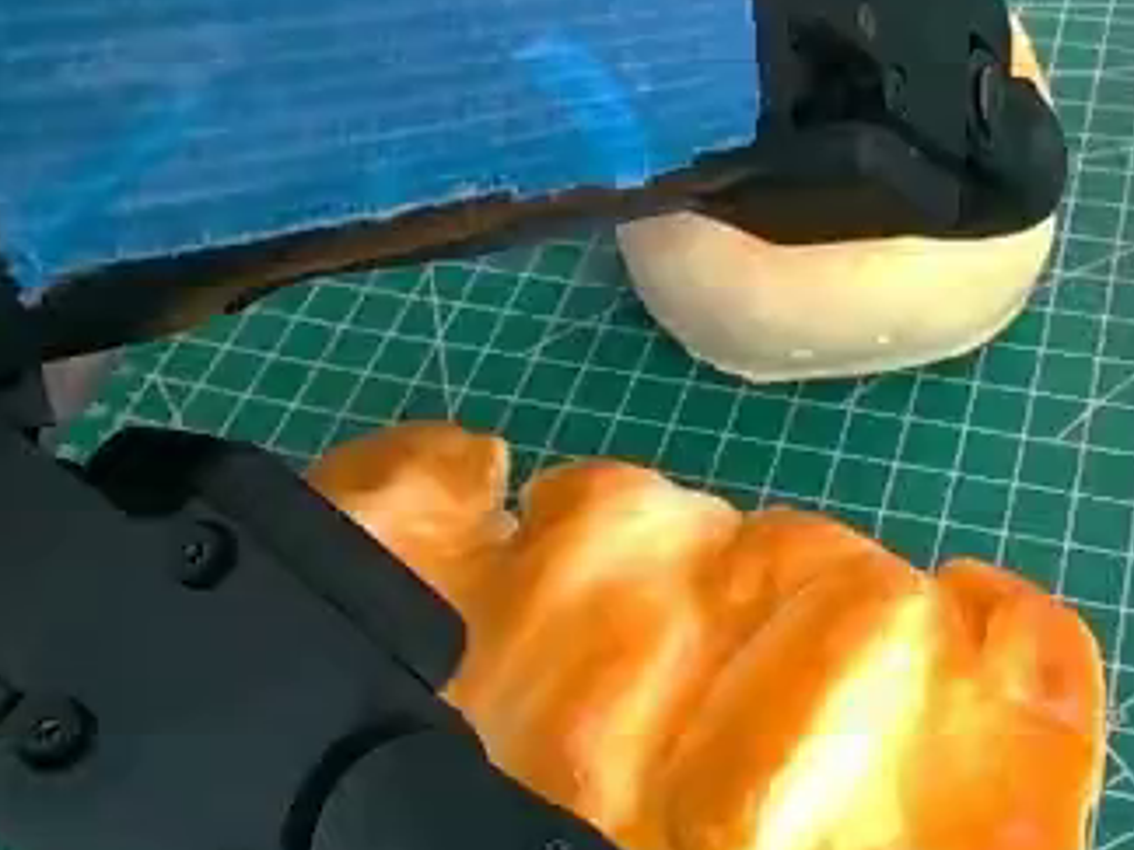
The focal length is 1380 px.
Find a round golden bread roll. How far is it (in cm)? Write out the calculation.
Position in the image: (757, 309)
Opposite edges: (638, 296), (1026, 300)
Size in pixels = √((1026 − 638)² + (300 − 296)²) = 388 px
Physical size ≈ 6.3 cm
Depth = focal length × physical size / size in pixels = 1380 × 6.3 / 388 = 22.4 cm
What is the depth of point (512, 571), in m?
0.168
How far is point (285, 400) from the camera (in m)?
0.242
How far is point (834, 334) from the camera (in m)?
0.215
